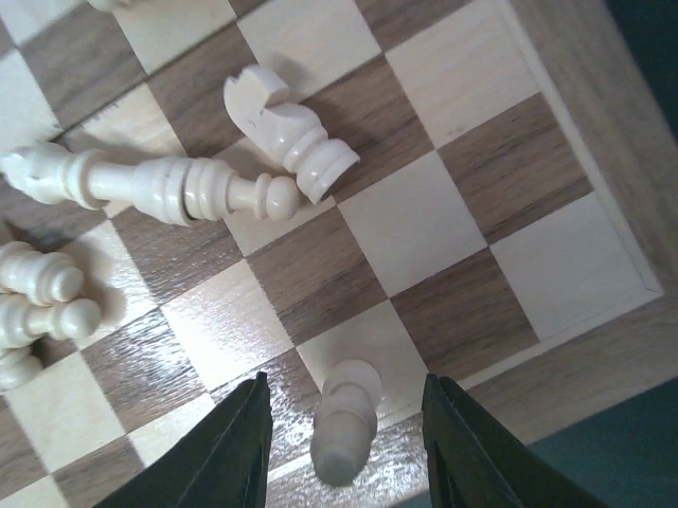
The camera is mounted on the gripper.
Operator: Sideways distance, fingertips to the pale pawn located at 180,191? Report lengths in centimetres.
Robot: Left 4.2 cm
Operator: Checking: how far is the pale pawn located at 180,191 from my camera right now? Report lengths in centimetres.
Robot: 10.4 cm
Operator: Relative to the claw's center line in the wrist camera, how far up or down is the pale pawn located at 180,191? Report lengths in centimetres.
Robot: Up 4.1 cm
